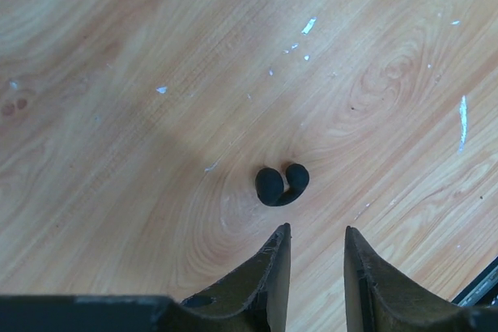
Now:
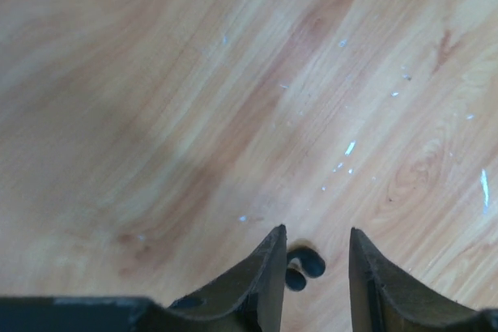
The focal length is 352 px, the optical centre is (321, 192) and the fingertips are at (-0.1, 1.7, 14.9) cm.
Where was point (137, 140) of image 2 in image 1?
out of view
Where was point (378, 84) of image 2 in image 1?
out of view
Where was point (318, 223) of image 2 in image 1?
[259, 122]
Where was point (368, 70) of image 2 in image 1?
out of view
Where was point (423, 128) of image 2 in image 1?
[401, 23]
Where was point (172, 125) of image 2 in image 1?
out of view
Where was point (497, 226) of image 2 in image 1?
[472, 171]
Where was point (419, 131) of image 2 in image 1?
[395, 26]
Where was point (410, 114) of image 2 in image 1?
[386, 0]
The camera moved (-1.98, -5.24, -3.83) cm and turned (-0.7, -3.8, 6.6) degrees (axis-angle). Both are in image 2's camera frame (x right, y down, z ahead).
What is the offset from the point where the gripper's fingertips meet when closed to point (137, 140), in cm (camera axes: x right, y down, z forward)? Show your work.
Same point in image 1: out of view, so can't triangulate
Depth: about 16.1 cm
Right of the camera = (x - centre x) * depth / focal length = (137 - 321) * 16.1 / 352 = -8.4 cm
Down from the camera = (y - centre y) * depth / focal length = (140 - 192) * 16.1 / 352 = -2.4 cm
Offset = (right, down, depth) - fingertips = (-8.4, -2.4, 16.1) - (-0.1, 1.7, 14.9) = (-8.3, -4.1, 1.2) cm
If I closed now, would that point be between the fingertips? no
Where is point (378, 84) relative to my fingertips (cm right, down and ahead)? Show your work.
Same point in image 1: out of view, so can't triangulate
Depth: about 18.7 cm
Right of the camera = (x - centre x) * depth / focal length = (378 - 321) * 18.7 / 352 = 3.0 cm
Down from the camera = (y - centre y) * depth / focal length = (84 - 192) * 18.7 / 352 = -5.7 cm
Offset = (right, down, depth) - fingertips = (3.0, -5.7, 18.7) - (-0.1, 1.7, 14.9) = (3.1, -7.4, 3.8) cm
If I closed now, would that point be between the fingertips? no
